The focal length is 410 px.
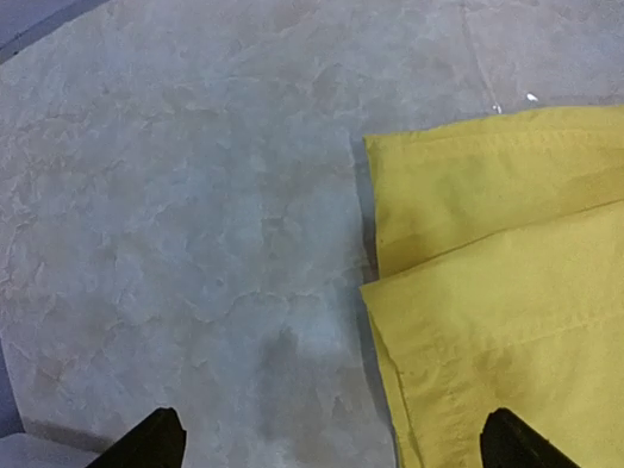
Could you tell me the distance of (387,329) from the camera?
19.2cm

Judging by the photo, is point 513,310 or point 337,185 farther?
point 337,185

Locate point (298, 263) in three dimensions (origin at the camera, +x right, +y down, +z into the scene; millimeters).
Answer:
(-8, 17, 226)

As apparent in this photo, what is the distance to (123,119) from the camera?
0.254m

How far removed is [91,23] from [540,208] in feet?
1.132

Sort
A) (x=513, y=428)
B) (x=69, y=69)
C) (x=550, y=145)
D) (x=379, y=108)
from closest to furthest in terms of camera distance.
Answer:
(x=513, y=428) < (x=550, y=145) < (x=379, y=108) < (x=69, y=69)

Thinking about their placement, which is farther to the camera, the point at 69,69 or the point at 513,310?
the point at 69,69

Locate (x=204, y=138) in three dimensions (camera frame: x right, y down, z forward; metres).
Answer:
(-0.067, -0.058, 0.239)

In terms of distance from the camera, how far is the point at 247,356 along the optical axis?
235mm

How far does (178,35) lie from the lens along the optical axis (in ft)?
0.800

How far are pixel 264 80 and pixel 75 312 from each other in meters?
0.217

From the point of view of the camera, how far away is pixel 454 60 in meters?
0.203

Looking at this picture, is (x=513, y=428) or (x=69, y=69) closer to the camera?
(x=513, y=428)

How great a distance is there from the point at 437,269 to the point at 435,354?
0.047 m

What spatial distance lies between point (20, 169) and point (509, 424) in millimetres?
372

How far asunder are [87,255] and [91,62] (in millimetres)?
147

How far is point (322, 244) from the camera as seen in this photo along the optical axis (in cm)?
22.3

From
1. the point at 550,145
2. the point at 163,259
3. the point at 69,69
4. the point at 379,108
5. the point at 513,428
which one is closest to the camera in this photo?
the point at 513,428

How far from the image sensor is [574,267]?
0.584 ft

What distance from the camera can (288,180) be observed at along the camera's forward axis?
0.743 ft

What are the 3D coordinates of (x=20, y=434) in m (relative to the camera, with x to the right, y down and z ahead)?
(-0.267, 0.182, 0.274)

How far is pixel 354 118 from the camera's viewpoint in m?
0.217

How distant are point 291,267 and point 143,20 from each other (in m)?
0.208
